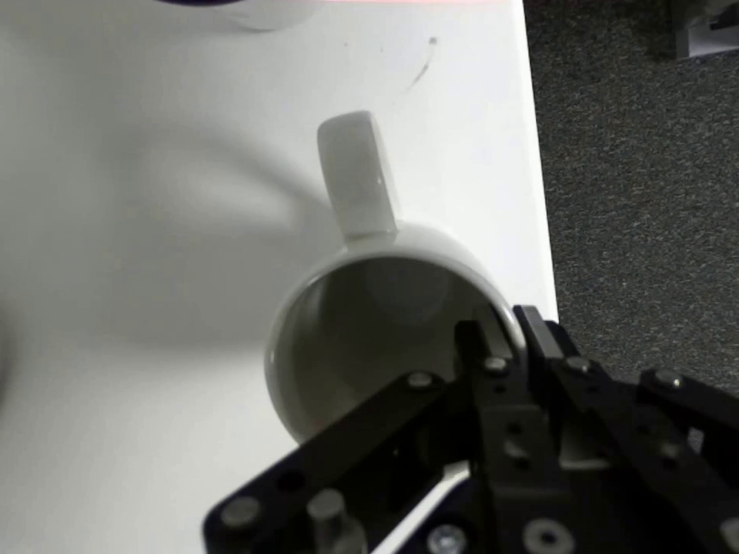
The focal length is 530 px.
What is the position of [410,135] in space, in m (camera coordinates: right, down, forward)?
(0.019, -0.062, 0.232)

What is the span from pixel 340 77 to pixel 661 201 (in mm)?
1098

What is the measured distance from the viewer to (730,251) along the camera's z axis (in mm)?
1132

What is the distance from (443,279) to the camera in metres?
0.216

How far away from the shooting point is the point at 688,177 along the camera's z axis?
3.583 feet

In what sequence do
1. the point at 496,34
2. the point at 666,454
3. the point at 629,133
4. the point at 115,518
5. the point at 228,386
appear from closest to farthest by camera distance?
the point at 666,454, the point at 496,34, the point at 228,386, the point at 115,518, the point at 629,133

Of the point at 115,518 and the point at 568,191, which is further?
the point at 568,191

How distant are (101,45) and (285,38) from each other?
0.078 m

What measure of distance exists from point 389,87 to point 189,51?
86 millimetres

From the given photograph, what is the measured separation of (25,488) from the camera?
0.298 meters

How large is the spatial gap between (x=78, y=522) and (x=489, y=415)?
0.296m

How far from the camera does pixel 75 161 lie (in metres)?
0.245

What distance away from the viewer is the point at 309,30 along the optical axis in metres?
0.223

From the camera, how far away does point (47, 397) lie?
281mm

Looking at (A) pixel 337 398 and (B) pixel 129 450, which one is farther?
(B) pixel 129 450

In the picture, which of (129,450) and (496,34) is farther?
(129,450)

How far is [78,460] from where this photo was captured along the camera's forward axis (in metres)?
0.292

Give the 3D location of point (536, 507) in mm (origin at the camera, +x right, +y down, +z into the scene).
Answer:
(24, 33, 75)

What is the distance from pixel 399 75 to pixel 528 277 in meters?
0.109

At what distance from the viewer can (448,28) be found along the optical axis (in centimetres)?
21.9

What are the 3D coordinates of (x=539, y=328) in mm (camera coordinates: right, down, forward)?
(49, 15, 148)

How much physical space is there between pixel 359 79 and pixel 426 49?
3.1 cm

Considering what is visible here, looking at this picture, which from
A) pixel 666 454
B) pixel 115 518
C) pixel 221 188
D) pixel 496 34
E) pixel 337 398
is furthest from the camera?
pixel 115 518
